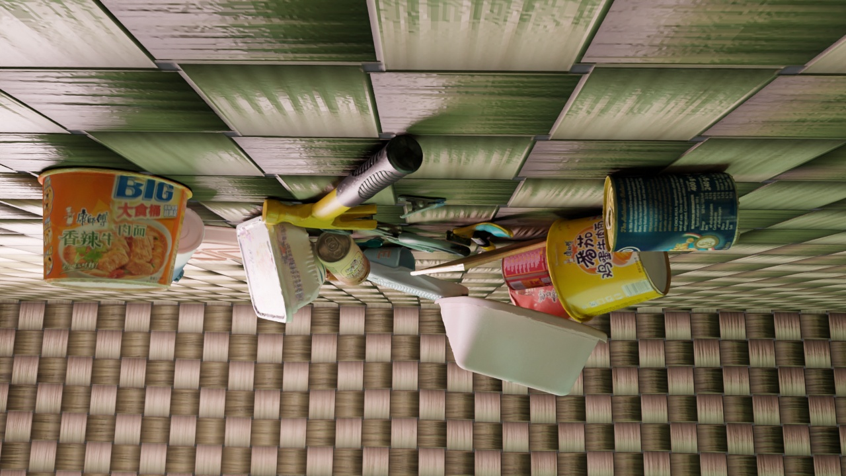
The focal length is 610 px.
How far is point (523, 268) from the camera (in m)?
0.921
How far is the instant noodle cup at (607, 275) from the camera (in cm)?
75.4
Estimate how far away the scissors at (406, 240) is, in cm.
88.2
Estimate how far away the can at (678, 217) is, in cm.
58.2
